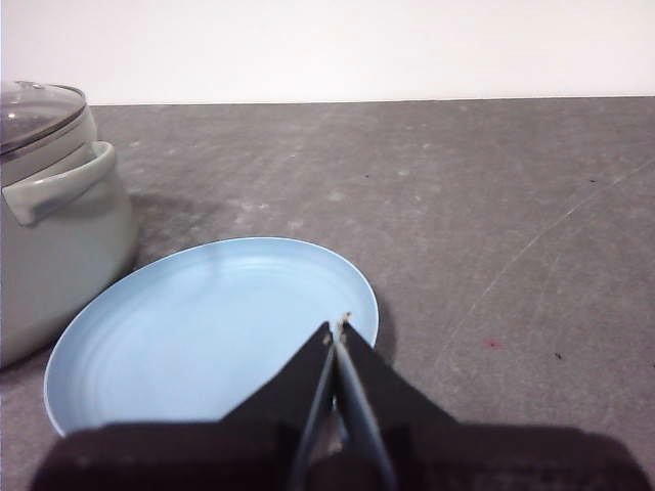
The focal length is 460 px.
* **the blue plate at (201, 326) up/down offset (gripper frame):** 0.10 metres down
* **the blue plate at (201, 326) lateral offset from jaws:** 0.09 metres left
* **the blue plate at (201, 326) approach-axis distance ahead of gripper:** 0.17 metres
